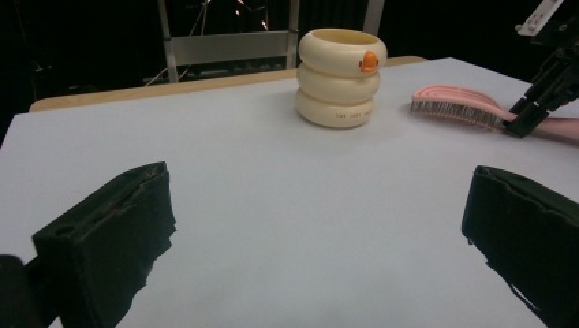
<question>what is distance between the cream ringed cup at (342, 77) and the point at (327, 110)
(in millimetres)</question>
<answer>42 mm</answer>
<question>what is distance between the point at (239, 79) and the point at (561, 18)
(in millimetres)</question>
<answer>442 mm</answer>
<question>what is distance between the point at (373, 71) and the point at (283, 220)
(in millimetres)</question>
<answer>195 mm</answer>
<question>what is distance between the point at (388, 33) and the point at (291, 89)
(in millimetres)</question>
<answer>1208 mm</answer>
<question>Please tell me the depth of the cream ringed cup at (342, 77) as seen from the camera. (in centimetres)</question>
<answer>32.7 cm</answer>
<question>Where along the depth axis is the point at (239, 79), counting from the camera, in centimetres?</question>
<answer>53.7 cm</answer>
